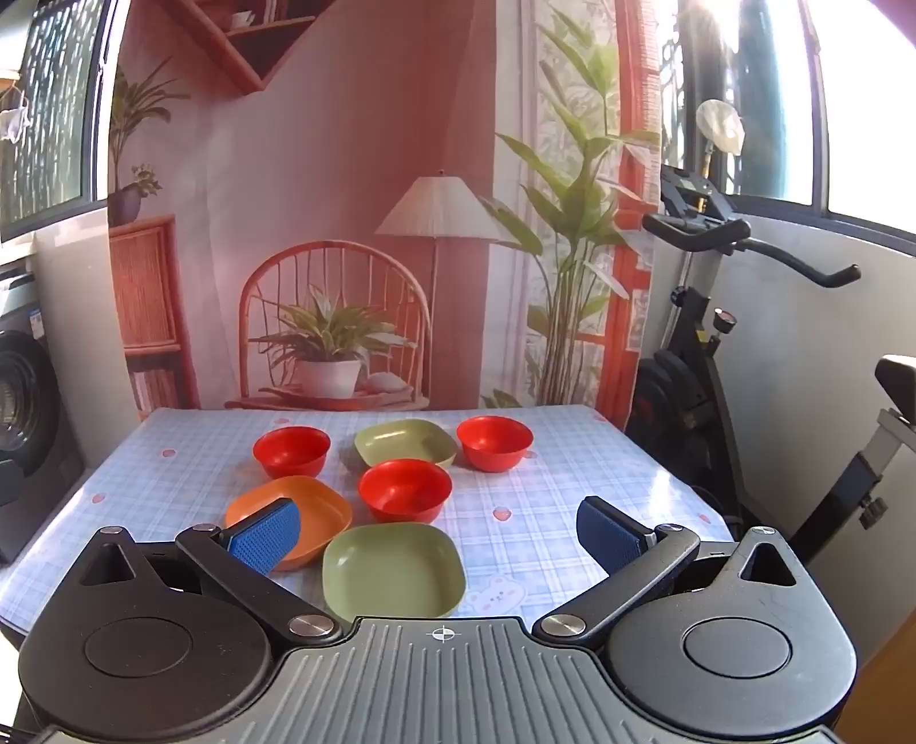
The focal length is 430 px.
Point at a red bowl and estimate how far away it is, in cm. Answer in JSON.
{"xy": [395, 489], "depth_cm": 58.2}
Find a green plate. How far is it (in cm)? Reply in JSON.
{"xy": [399, 569], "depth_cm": 45.2}
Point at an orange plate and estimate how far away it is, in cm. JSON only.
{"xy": [326, 513], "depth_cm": 53.0}
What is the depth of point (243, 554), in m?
0.094
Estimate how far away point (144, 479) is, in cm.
57.4
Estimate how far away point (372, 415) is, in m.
0.824
